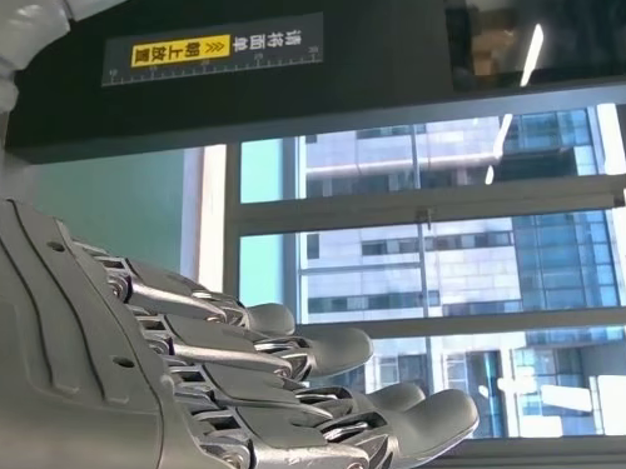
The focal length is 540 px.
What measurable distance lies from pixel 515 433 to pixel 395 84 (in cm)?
205.2

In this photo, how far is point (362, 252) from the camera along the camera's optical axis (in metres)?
2.450

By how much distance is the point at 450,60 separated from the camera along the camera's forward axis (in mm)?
438

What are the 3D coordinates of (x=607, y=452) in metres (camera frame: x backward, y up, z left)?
(-1.998, -0.837, -1.131)

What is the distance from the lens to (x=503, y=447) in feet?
6.836

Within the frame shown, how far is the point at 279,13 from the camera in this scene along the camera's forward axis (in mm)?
477

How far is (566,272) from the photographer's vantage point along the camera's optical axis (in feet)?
7.301

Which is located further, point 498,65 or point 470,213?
point 470,213

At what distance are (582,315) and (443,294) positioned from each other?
574 millimetres

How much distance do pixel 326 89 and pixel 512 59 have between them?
156 mm

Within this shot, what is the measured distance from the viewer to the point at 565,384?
2123 mm

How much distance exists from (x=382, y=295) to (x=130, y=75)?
6.540 feet

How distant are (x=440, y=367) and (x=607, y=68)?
78.44 inches

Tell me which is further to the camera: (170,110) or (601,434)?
(601,434)

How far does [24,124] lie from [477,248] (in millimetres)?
2085

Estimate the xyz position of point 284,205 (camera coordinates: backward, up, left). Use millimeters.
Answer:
(-2539, 136, 126)

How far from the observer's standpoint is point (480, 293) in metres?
2.289

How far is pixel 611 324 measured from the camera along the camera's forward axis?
212.6cm

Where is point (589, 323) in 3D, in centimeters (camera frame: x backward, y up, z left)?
(-214.4, -36.6, -113.5)

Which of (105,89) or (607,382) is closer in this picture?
(105,89)

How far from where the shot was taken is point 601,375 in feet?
6.888
